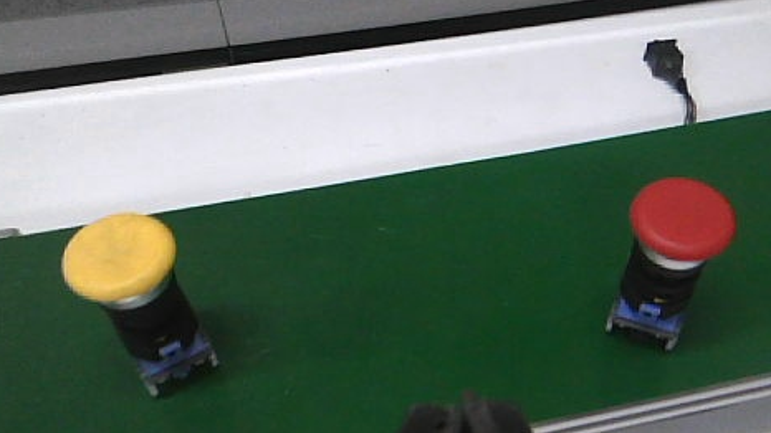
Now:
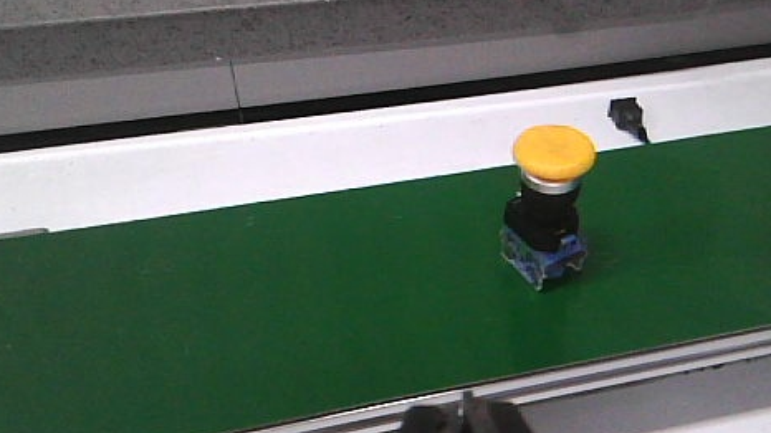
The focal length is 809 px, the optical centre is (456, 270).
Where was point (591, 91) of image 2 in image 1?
[624, 27]
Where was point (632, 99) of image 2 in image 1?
[672, 42]
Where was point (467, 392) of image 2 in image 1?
out of view
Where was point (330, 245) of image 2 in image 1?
[337, 250]
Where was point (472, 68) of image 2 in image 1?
[491, 0]
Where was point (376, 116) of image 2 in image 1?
[383, 57]
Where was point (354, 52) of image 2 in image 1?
out of view
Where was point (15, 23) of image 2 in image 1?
out of view
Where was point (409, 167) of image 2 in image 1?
[421, 123]
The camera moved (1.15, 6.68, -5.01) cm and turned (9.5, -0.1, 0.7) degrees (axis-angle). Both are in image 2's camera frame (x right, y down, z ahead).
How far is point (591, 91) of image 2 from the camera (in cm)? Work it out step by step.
In image 1: (624, 27)
Lens distortion: small
Corrected for the turn = (624, 27) rotated by (-9.5, 0.1, -0.7) degrees = (618, 166)
Shift in y = 166 - 91 = 75 px
Pixels from centre = 166 - 270 = -104 px
Depth = (focal length × move down - pixels from centre × move ahead) / shift = (809 × 6.68 - (-104) × (-5.01)) / 75 = (5404.12 - 521.04) / 75 = 4883.08 / 75 = 65.1 cm
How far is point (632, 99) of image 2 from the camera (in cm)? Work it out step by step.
In image 1: (672, 42)
Lens distortion: small
Corrected for the turn = (672, 42) rotated by (-9.5, 0.1, -0.7) degrees = (665, 179)
Shift in y = 179 - 99 = 80 px
Pixels from centre = 179 - 270 = -91 px
Depth = (focal length × move down - pixels from centre × move ahead) / shift = (809 × 6.68 - (-91) × (-5.01)) / 80 = (5404.12 - 455.91) / 80 = 4948.21 / 80 = 61.9 cm
